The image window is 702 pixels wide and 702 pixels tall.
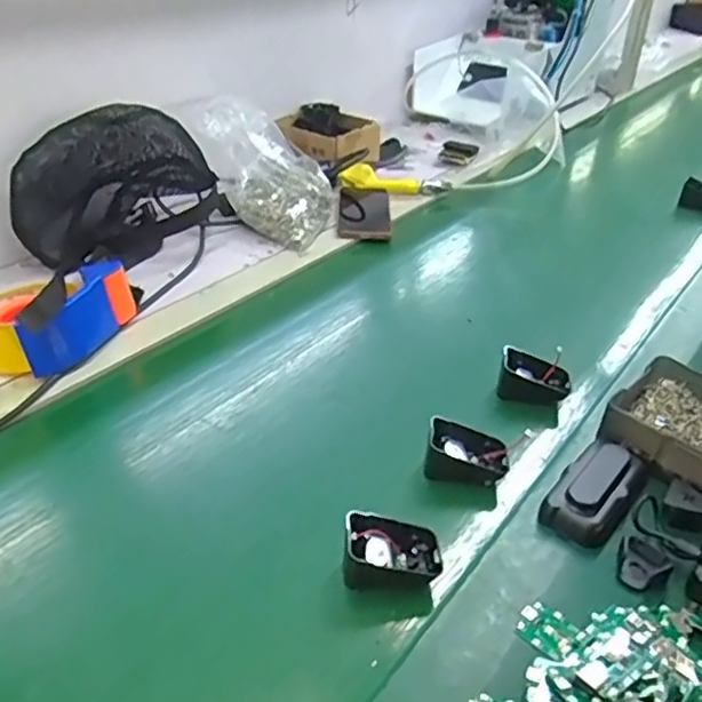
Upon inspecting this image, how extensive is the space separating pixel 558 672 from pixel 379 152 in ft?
3.07

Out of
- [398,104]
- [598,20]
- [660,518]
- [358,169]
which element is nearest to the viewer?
[660,518]

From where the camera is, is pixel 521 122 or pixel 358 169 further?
pixel 521 122

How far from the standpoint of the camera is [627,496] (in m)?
0.53

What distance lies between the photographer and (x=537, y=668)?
16.14 inches

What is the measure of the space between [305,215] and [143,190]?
8.80 inches

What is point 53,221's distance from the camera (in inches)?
33.41

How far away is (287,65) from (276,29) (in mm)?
70

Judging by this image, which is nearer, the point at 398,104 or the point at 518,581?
the point at 518,581

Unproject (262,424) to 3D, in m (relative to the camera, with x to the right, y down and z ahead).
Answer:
(-0.079, 0.066, 0.602)

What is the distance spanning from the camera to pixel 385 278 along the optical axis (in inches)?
37.82

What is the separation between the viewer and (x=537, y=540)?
1.668 ft

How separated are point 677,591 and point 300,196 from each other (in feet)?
2.15

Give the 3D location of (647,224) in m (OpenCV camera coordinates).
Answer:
(0.509, -0.217, 1.156)

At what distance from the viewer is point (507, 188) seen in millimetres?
1152

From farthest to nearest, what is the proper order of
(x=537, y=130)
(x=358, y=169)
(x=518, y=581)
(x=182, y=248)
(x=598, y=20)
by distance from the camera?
(x=598, y=20) > (x=537, y=130) > (x=358, y=169) > (x=182, y=248) > (x=518, y=581)

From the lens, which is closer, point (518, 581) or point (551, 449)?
point (518, 581)

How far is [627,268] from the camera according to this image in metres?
1.17

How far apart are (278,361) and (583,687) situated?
1.356 feet

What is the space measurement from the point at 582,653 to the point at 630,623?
44 millimetres

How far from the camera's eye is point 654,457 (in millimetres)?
563

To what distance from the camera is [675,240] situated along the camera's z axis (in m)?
1.13

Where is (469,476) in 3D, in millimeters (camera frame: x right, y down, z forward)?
(99, 104, 562)
